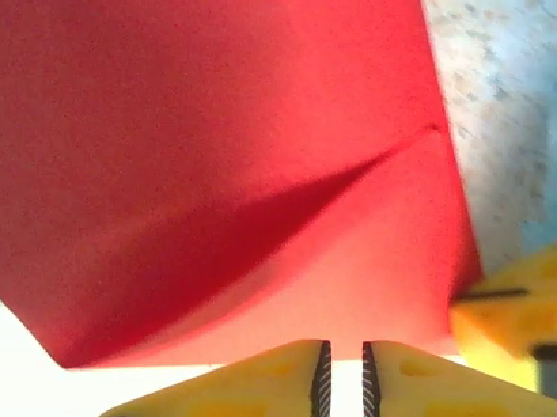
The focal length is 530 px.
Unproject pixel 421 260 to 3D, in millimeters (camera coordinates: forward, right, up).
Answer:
(137, 38, -14)

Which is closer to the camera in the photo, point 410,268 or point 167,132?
point 167,132

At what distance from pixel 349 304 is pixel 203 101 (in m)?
0.063

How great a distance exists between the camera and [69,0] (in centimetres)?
8.7

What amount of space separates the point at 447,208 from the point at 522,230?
0.108 feet

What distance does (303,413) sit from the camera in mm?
67

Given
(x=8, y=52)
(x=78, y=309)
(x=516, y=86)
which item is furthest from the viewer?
(x=516, y=86)

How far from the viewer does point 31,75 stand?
3.53 inches

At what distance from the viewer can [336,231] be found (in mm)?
121

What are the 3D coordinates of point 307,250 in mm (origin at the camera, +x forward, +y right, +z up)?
(120, 7, -9)

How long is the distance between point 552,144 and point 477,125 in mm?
30

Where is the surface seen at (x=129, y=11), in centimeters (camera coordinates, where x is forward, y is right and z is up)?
(9.1, -2.5, 3.4)

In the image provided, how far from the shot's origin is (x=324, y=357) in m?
0.086

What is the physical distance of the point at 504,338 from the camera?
12.3 cm

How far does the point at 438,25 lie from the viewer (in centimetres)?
11.3

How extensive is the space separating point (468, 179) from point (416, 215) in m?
0.018

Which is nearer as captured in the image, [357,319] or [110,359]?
[110,359]

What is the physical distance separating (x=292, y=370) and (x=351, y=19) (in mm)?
69

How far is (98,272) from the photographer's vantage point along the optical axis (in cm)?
10.6

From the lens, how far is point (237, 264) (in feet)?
0.377

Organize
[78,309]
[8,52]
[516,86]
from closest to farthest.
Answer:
[8,52] → [78,309] → [516,86]

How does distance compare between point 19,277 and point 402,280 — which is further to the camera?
point 402,280

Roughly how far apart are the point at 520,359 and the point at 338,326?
43mm
